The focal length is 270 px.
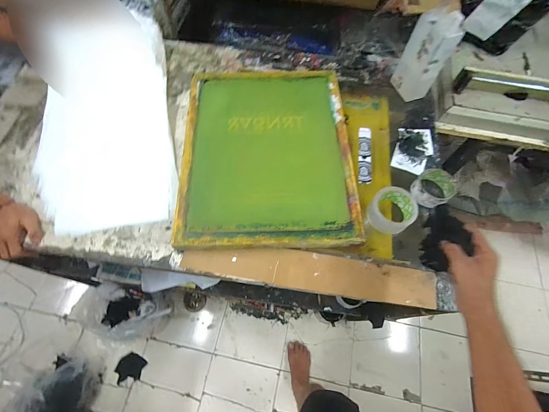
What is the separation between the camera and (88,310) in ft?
3.69

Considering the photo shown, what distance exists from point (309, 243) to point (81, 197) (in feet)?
1.84

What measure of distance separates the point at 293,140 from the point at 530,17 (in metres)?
0.75

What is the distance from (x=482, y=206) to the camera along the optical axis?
1382mm

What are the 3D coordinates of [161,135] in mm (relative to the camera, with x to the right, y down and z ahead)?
(-297, -184, 719)

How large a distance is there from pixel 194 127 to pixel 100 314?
0.97 meters

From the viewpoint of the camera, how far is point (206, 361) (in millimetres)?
1189

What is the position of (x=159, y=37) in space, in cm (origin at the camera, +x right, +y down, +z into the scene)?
(-32.7, -47.8, 78.0)

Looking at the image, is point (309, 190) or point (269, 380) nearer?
point (309, 190)

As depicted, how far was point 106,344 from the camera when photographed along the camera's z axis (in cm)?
119.8

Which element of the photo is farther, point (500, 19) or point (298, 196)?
point (500, 19)

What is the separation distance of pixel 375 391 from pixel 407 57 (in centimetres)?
124.2

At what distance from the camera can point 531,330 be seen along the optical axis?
1304 mm

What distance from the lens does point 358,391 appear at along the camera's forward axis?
1138mm

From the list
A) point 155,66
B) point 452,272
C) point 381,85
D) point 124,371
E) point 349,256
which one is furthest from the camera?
point 124,371

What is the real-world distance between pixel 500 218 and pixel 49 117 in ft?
6.19

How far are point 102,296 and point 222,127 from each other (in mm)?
949

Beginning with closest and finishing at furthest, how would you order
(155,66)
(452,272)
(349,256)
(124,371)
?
1. (452,272)
2. (349,256)
3. (155,66)
4. (124,371)

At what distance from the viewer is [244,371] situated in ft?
3.86

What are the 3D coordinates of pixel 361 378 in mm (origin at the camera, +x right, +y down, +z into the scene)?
(370, 730, 1161)

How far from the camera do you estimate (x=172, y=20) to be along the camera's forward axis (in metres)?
0.88

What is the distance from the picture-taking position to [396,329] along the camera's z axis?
1.26 metres
